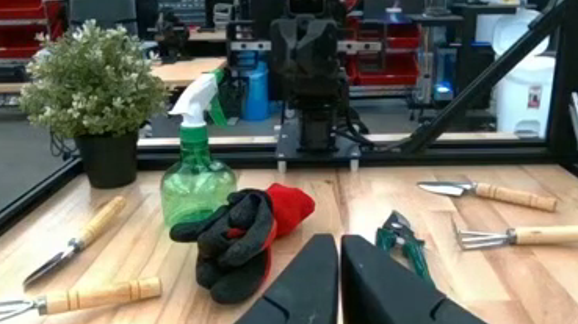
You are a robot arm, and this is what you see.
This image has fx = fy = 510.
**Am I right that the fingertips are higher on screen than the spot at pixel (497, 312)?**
yes

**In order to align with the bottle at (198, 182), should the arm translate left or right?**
left

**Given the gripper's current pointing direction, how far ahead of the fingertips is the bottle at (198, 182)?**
0.390 meters

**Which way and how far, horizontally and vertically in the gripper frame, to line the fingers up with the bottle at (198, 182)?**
0.110 meters left; 0.131 meters down

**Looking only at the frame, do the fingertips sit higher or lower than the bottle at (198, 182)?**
lower

